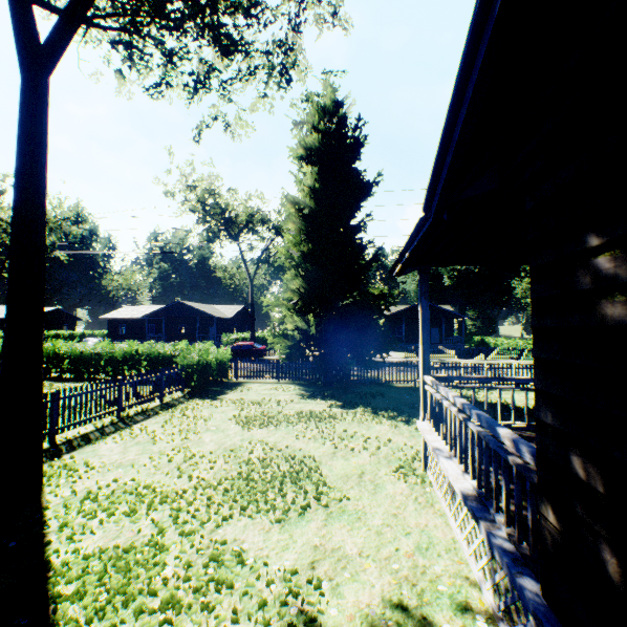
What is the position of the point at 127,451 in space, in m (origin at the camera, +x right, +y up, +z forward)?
(-4.64, -3.42, 8.30)

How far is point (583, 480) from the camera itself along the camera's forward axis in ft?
6.99

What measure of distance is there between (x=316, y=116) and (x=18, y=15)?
1222 cm

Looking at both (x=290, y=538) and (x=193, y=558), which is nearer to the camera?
(x=193, y=558)

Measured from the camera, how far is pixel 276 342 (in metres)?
17.5

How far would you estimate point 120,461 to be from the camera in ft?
25.1

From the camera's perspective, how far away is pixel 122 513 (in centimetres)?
554

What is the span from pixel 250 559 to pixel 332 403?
934 centimetres

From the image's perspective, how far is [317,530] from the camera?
205 inches

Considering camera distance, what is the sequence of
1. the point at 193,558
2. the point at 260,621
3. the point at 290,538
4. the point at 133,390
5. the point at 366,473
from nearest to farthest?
the point at 260,621 < the point at 193,558 < the point at 290,538 < the point at 366,473 < the point at 133,390

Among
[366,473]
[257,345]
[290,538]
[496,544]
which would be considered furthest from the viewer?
[257,345]

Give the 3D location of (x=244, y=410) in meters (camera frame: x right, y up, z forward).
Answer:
(-2.58, -3.60, 12.54)

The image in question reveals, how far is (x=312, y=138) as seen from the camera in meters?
17.2

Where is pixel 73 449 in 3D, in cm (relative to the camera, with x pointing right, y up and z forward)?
(-606, -342, 839)

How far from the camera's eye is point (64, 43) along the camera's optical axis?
22.8 ft

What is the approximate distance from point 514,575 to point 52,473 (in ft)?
26.9

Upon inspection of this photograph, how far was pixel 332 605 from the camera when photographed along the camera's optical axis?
150 inches

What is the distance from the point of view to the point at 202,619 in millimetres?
3602

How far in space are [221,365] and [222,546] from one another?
1401 cm

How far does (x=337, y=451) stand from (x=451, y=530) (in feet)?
11.7

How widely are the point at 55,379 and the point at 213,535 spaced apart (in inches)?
786

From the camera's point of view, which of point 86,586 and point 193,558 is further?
point 193,558

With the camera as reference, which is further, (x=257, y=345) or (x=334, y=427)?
(x=257, y=345)
